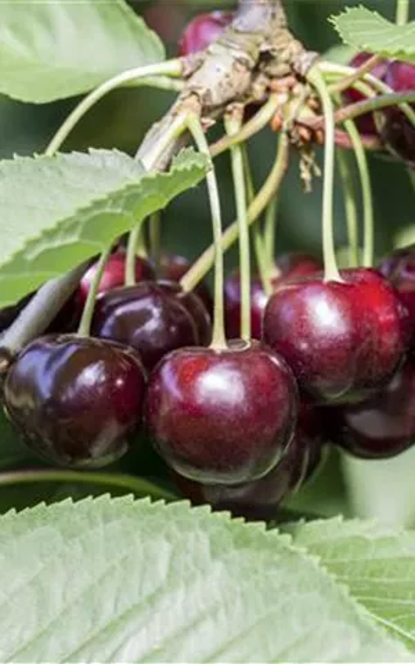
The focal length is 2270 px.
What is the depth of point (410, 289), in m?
0.413
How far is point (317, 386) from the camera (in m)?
0.387
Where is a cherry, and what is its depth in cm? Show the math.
Pixel: (222, 411)
Edges: (145, 419), (296, 404)
Apparent size = √((296 − 145)² + (419 − 404)²) = 152 px
True size ≈ 2.5 cm
Depth = focal length × true size / apparent size = 2270 × 2.5 / 152 = 37.3 cm
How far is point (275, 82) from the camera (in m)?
0.423
